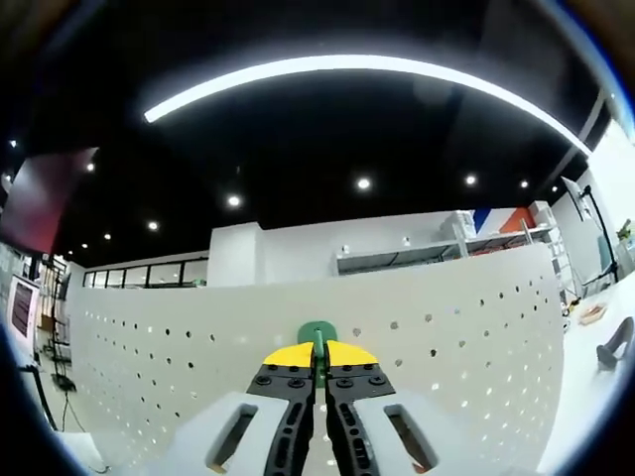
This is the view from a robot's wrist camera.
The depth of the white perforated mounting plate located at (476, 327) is 0.4ft.
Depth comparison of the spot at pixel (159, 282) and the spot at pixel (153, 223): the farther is the spot at pixel (159, 282).
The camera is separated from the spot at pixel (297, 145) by 6.9ft.
